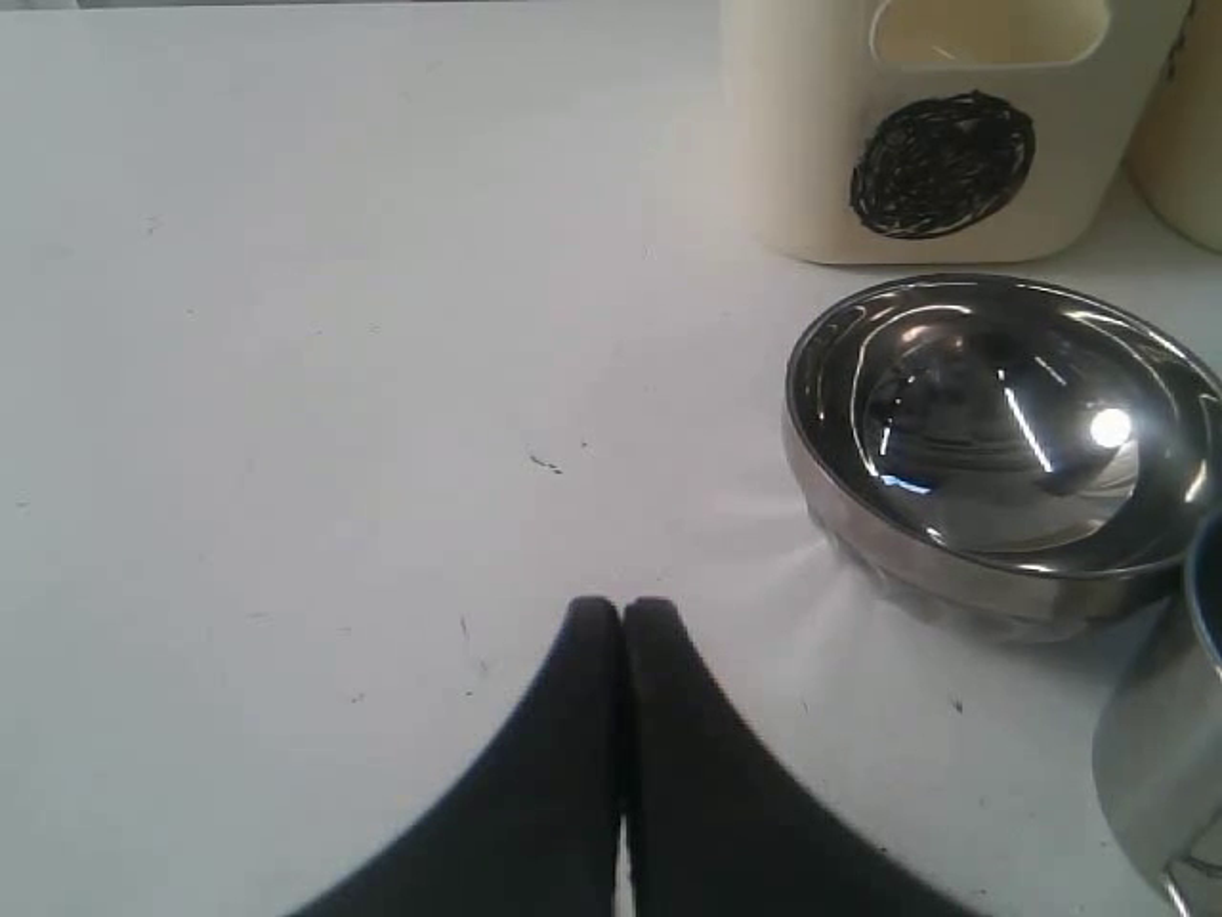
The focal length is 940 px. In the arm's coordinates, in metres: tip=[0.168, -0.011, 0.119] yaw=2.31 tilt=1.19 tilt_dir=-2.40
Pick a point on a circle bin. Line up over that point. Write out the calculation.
Circle bin: pixel (934, 136)
Going straight down, the gripper lands: below the picture
Error right in the picture: about 0.116 m
Error up in the picture: about 0.258 m
Picture right, in the arm's axes = (cos(yaw), sin(yaw)) = (cos(2.31), sin(2.31)) = (-0.674, 0.739)
Picture up, in the arm's axes = (-sin(yaw), cos(yaw)) = (-0.739, -0.674)
Move = error right * picture right + error up * picture up = 0.116 * (-0.674, 0.739) + 0.258 * (-0.739, -0.674) = (-0.269, -0.088) m
Target = tip + move = (0.168, -0.011) + (-0.269, -0.088) = (-0.101, -0.099) m
Distance to move = sqrt((-0.269)^2 + (-0.088)^2) = 0.283 m
Lined up before the move (within 0.02 m)? 0.283 >= 0.02, so no
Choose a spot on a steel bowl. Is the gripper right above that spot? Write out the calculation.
Steel bowl: pixel (993, 447)
Going straight down, the gripper lands: below the picture
Error right in the picture: about 0.106 m
Error up in the picture: about 0.122 m
Picture right, in the arm's axes = (cos(yaw), sin(yaw)) = (cos(2.31), sin(2.31)) = (-0.674, 0.739)
Picture up, in the arm's axes = (-sin(yaw), cos(yaw)) = (-0.739, -0.674)
Move = error right * picture right + error up * picture up = 0.106 * (-0.674, 0.739) + 0.122 * (-0.739, -0.674) = (-0.162, -0.004) m
Target = tip + move = (0.168, -0.011) + (-0.162, -0.004) = (0.006, -0.015) m
Distance to move = sqrt((-0.162)^2 + (-0.004)^2) = 0.162 m
Lined up (within 0.02 m)? 0.162 >= 0.02, so no
